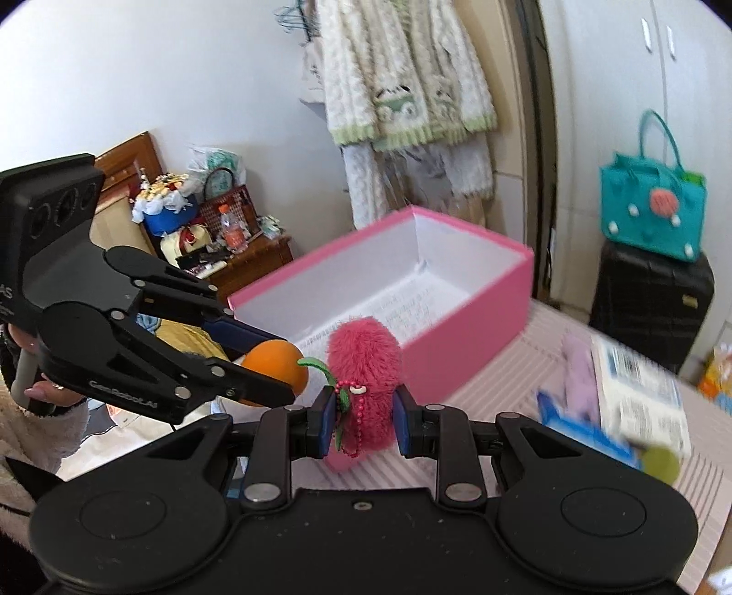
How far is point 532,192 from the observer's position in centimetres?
114.6

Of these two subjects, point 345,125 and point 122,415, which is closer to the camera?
point 122,415

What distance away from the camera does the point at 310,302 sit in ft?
1.44

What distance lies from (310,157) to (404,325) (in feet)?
4.17

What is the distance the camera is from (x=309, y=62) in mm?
1133

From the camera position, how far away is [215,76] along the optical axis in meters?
1.02

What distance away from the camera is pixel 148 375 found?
4.76 inches

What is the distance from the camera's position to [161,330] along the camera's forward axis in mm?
960

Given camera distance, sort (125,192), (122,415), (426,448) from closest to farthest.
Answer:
(426,448) < (122,415) < (125,192)

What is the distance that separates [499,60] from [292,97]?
873mm

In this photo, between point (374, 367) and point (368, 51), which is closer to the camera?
point (374, 367)

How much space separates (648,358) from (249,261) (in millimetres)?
1301

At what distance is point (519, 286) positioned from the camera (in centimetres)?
32.8

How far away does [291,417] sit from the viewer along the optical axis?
9.3 cm

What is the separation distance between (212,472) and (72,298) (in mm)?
129

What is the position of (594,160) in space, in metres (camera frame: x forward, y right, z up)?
(0.759, 0.688, 0.462)

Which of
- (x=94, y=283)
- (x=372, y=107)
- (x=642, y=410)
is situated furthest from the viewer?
(x=372, y=107)

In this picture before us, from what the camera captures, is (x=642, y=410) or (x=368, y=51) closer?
(x=642, y=410)

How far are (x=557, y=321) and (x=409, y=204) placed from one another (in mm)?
1348

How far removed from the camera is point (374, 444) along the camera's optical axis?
0.452 feet

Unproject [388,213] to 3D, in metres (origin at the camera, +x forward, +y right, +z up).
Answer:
(1.085, 0.086, 0.341)

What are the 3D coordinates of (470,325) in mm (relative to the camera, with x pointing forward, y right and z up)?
(302, 99, -8)

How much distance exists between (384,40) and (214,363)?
1.00 meters
